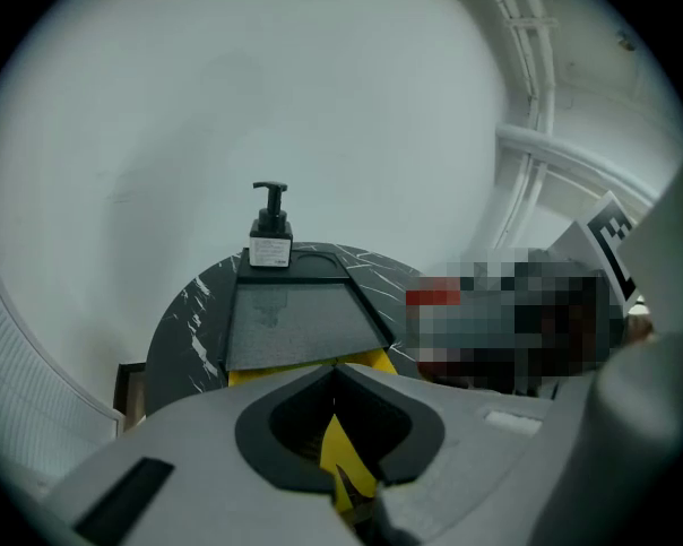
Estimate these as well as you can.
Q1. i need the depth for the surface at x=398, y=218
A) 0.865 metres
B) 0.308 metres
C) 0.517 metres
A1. A

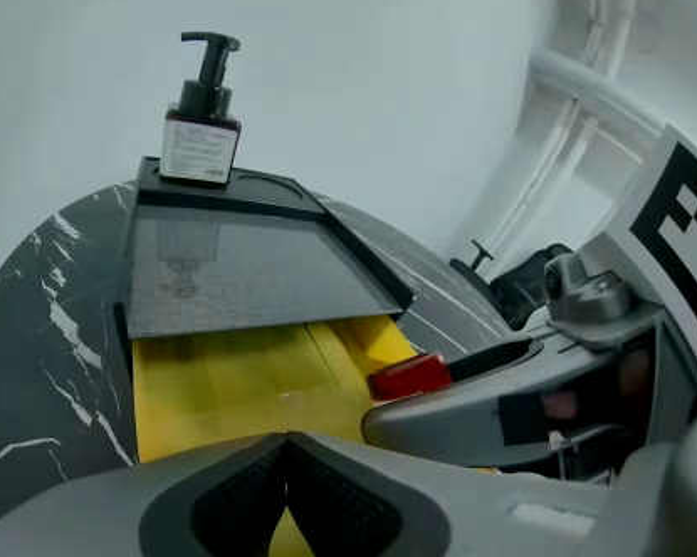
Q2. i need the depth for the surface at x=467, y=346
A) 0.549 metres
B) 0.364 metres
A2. B

